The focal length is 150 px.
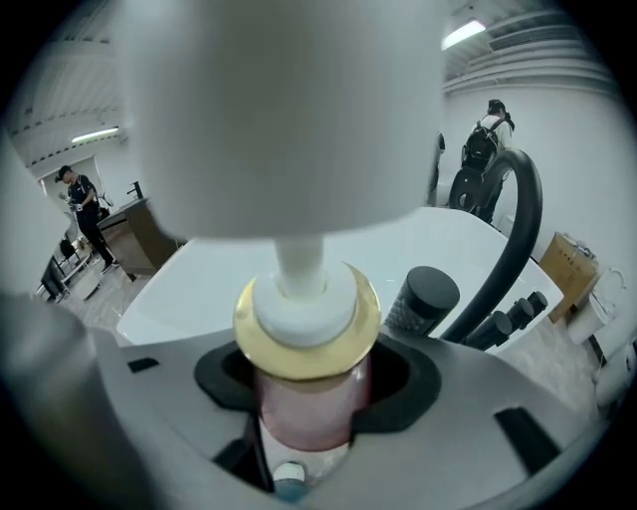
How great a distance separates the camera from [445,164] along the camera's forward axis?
7.916 ft

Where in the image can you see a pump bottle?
(307, 394)

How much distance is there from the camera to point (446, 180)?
7.175ft

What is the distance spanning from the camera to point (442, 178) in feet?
7.40
